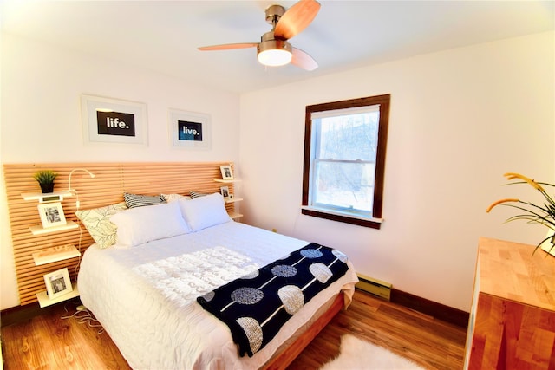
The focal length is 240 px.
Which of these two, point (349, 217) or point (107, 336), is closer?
point (107, 336)

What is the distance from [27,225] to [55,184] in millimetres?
397

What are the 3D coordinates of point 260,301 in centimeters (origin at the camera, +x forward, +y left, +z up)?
(147, 10, -71)

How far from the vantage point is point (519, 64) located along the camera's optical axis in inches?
71.7

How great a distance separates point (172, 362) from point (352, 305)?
5.83 ft

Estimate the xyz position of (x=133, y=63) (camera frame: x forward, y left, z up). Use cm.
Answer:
(253, 151, 127)

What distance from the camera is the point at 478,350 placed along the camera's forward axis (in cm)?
85

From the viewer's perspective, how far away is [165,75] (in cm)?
287

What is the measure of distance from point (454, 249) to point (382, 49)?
1.87 metres

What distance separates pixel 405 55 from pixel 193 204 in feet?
8.71

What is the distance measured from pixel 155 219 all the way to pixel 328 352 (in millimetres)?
1948

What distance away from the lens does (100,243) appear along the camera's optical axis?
219 centimetres

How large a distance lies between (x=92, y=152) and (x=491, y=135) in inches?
142

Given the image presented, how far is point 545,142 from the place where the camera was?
5.78 feet

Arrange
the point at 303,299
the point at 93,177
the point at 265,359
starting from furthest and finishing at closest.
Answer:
the point at 93,177 → the point at 303,299 → the point at 265,359

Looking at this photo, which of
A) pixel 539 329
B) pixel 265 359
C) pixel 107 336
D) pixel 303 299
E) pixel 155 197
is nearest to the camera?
pixel 539 329

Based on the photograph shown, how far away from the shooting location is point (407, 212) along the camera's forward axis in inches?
93.4

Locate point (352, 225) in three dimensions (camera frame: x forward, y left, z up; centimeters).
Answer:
(274, -85, -46)

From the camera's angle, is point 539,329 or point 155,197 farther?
point 155,197

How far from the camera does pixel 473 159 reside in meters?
2.03

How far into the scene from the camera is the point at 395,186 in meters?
2.43

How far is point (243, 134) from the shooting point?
377 cm
